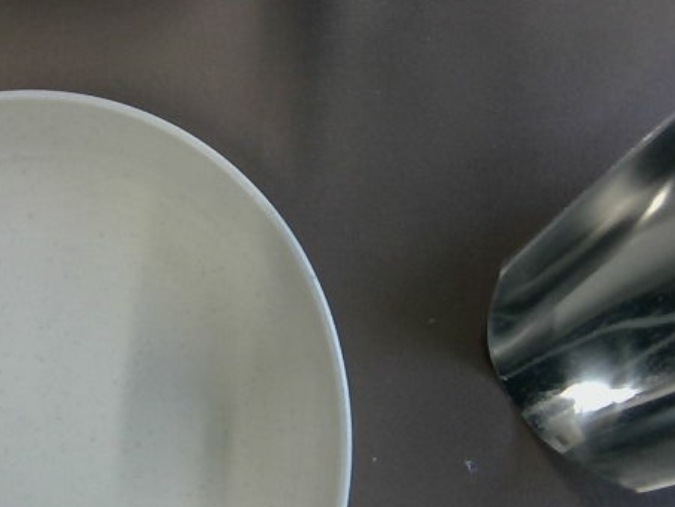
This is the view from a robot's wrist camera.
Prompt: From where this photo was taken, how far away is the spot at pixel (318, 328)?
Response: 20.8 centimeters

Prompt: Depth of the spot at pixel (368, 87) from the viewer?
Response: 23.5 centimeters

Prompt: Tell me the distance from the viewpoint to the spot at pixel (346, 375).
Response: 21.8 centimeters

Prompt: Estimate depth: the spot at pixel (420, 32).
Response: 23.9 centimeters

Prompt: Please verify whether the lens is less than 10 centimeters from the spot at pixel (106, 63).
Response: no

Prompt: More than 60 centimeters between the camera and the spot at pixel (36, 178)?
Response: no

